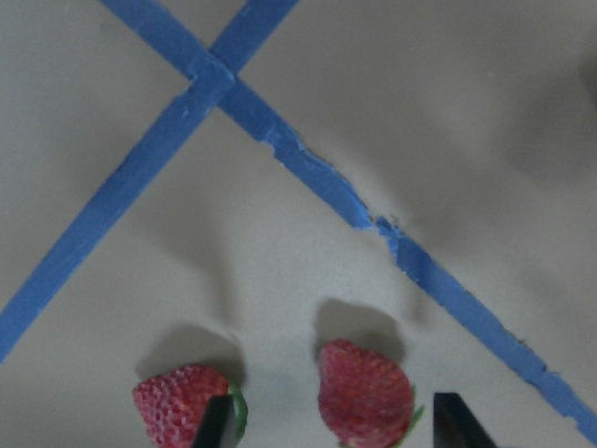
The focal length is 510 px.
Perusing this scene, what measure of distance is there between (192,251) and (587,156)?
0.397 feet

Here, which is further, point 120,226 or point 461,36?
point 120,226

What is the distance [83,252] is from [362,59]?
0.103m

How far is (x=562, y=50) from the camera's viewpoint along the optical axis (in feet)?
0.453

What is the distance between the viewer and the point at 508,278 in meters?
0.165

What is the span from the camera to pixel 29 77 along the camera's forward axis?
141mm

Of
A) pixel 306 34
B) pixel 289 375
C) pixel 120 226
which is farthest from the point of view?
pixel 289 375

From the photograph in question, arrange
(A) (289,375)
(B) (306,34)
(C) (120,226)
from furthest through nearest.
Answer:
(A) (289,375) → (C) (120,226) → (B) (306,34)

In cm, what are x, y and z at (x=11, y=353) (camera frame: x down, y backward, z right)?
(4.5, -17.7, -10.0)

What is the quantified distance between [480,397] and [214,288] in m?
0.103

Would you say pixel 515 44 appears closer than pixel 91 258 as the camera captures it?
Yes

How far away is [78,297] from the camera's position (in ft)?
0.550

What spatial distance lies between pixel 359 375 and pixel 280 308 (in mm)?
33

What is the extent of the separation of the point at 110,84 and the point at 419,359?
0.132 metres

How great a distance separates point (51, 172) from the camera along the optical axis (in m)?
0.151

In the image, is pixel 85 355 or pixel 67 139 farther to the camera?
pixel 85 355

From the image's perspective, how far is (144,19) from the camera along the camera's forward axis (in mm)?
135

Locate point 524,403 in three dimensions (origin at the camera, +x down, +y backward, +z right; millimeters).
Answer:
(65, -185, 82)

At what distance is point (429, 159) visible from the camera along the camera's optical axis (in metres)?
0.150

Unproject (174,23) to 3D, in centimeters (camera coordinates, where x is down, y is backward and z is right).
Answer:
(-5.3, -13.5, -3.2)

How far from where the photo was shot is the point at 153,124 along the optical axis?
0.478 ft

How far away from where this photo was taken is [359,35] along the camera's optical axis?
5.38 inches

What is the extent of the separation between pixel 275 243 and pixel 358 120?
1.77 inches
